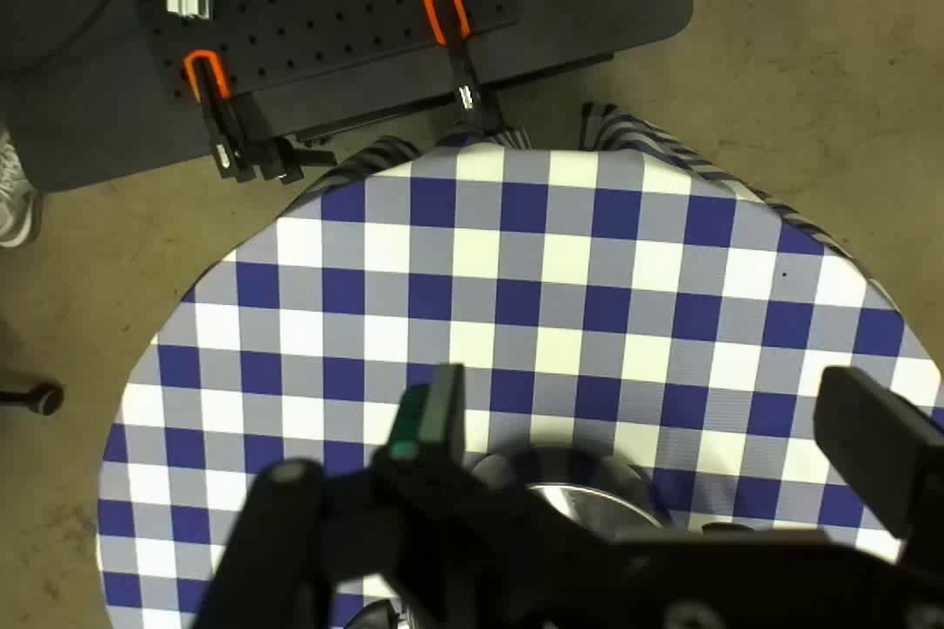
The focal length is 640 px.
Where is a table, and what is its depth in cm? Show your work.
Location: (559, 288)
Endpoints: (119, 408), (910, 327)
Apparent size = √((910 - 119)² + (408 - 327)²) = 795 px
Actual size ≈ 75.7 cm
Distance from the camera = focal length · actual size / apparent size = 640 · 75.7 / 795 = 60.9 cm
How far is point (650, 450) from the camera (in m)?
0.61
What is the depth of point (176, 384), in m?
0.63
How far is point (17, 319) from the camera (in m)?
1.44
